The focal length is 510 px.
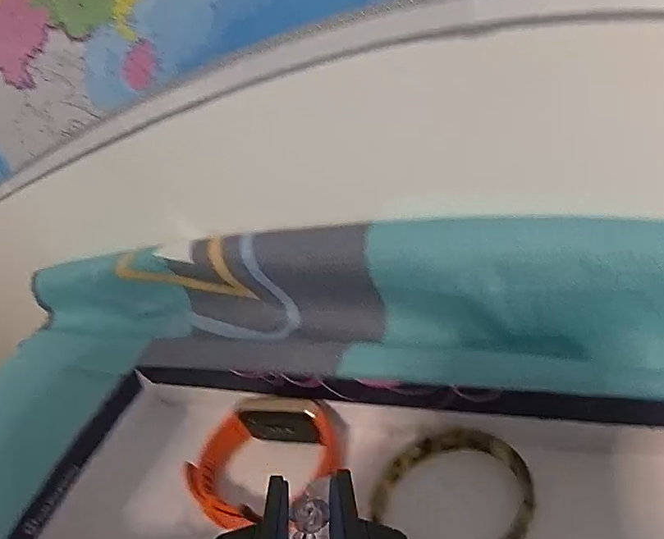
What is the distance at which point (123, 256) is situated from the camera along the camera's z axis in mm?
403

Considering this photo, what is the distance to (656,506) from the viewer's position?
0.133m

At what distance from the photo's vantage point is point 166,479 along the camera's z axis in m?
0.225

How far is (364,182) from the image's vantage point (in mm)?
270

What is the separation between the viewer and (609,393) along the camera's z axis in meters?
0.149

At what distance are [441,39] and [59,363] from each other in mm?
389

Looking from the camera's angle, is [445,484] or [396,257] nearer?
[445,484]

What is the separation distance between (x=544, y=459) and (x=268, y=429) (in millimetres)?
121

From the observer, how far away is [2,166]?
0.438 meters

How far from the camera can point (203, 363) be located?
256mm

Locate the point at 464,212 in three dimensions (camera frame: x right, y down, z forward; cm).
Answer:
(6.7, -3.1, 24.9)

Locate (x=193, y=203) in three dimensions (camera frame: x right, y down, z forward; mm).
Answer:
(-96, -48, 344)

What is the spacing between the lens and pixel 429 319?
267mm

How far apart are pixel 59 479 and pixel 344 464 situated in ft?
0.508

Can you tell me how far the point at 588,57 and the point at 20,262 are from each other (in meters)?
0.636

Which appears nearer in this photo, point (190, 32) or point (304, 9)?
point (304, 9)

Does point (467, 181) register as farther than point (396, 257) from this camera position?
No

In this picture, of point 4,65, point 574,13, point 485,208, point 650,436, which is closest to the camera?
point 650,436

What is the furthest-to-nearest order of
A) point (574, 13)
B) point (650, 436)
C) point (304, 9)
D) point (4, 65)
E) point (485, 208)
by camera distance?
point (4, 65)
point (485, 208)
point (304, 9)
point (574, 13)
point (650, 436)

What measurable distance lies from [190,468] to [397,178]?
0.175 meters

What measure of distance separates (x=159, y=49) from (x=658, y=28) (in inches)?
10.12

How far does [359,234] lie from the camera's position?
0.275m

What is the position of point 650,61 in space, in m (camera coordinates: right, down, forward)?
(0.127, -0.091, 0.162)
